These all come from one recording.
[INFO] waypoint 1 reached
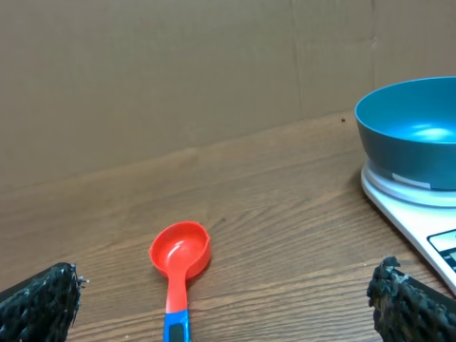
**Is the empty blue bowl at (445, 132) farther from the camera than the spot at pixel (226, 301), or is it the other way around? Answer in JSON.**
{"answer": "empty blue bowl at (445, 132)"}

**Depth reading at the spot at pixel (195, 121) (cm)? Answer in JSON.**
{"answer_cm": 60.1}

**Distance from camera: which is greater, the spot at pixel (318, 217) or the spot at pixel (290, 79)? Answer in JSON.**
{"answer": "spot at pixel (290, 79)"}

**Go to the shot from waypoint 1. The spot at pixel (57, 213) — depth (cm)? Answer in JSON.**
{"answer_cm": 51.5}

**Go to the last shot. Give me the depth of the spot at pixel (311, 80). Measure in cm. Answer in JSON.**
{"answer_cm": 58.4}

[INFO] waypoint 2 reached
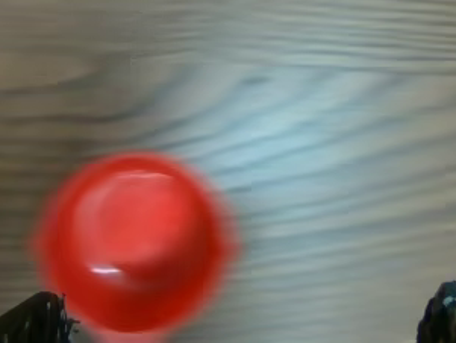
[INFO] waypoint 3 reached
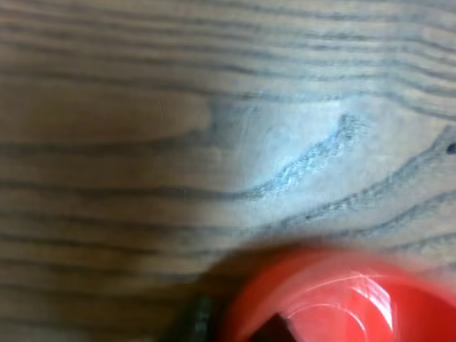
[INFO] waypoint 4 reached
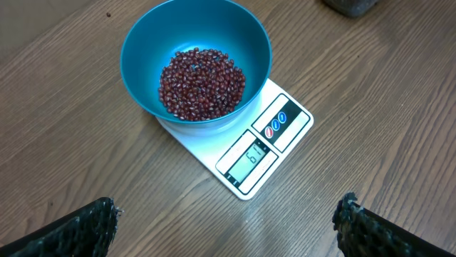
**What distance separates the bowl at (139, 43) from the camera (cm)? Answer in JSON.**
{"answer_cm": 27.6}

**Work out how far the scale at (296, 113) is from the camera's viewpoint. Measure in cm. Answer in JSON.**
{"answer_cm": 32.1}

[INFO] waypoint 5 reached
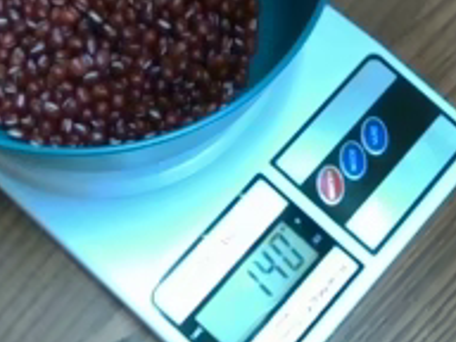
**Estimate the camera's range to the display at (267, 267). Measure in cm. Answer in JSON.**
{"answer_cm": 30.2}

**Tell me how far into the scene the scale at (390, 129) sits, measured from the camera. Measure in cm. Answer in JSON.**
{"answer_cm": 32.2}

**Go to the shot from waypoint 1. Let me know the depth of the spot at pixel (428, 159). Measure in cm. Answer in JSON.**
{"answer_cm": 27.1}

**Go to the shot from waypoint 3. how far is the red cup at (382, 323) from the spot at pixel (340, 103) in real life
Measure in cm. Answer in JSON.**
{"answer_cm": 6.3}

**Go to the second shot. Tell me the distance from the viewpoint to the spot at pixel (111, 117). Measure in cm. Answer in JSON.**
{"answer_cm": 20.3}

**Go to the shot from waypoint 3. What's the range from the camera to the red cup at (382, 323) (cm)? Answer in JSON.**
{"answer_cm": 10.3}

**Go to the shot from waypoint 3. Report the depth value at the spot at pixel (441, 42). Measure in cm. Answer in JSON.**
{"answer_cm": 10.4}

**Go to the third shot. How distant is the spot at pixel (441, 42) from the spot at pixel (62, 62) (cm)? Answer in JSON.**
{"answer_cm": 10.4}

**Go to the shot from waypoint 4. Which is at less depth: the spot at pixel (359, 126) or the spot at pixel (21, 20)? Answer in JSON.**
{"answer": "spot at pixel (359, 126)"}

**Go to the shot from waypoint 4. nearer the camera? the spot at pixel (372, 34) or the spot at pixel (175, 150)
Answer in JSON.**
{"answer": "spot at pixel (175, 150)"}

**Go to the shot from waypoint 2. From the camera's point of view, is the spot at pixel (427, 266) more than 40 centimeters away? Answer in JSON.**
{"answer": false}

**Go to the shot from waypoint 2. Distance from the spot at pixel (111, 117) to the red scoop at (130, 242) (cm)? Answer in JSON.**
{"answer_cm": 5.1}

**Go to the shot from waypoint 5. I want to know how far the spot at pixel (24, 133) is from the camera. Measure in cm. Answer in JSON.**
{"answer_cm": 28.3}

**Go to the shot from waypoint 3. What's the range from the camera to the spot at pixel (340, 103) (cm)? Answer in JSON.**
{"answer_cm": 10.3}

